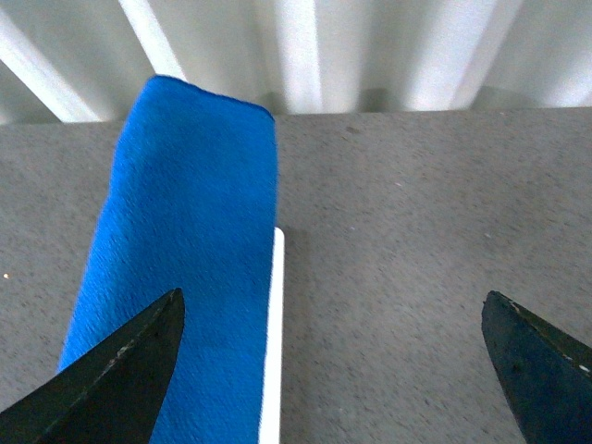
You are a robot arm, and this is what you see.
camera to the spot at pixel (336, 190) distance pls
Tell me briefly.
39.9 cm, roughly.

Camera distance of the spot at pixel (502, 318)? Answer in a sentence.
I'd say 9.1 cm.

Say the depth of the spot at pixel (62, 401). Tell me briefly.
About 6.2 cm.

How much more distant than the spot at pixel (210, 301) is the spot at pixel (400, 162)? Tell me briefly.
By about 19.7 cm.

i need the depth for the spot at pixel (379, 309)
Answer in a sentence.
It's 33.4 cm away.

In this picture, how far from the camera is the spot at pixel (508, 321)? Tell me briefly.
Somewhere near 8.9 cm.

how far apart the spot at pixel (62, 401) and the spot at pixel (400, 162)
Answer in a sentence.
I get 39.4 cm.

what's the real distance the spot at pixel (336, 190) to the spot at pixel (508, 321)
Tell me briefly.
roughly 31.6 cm

